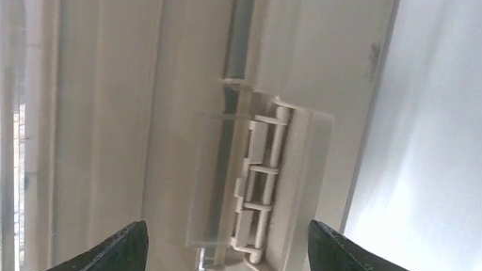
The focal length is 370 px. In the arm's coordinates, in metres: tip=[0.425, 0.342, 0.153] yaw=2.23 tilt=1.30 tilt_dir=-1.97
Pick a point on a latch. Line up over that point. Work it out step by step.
Latch: at (272, 214)
Spot straight below the gripper: (285, 229)
Offset right in the image ≈ -0.009 m
Offset up in the image ≈ 0.007 m
Image right, in the arm's axes = (cos(yaw), sin(yaw)) = (cos(2.23), sin(2.23)) = (-0.612, 0.790)
Image up, in the arm's axes = (-sin(yaw), cos(yaw)) = (-0.790, -0.612)
Move = offset right × image right + offset up × image up = -0.009 × (-0.612, 0.790) + 0.007 × (-0.790, -0.612) = (0.000, -0.011) m
Target = tip + move = (0.425, 0.342) + (0.000, -0.011) = (0.425, 0.331) m
Length of the move = √(0.000² + (-0.011)²) = 0.011 m
Lined up already (within 0.02 m)? 0.011 < 0.02, so yes
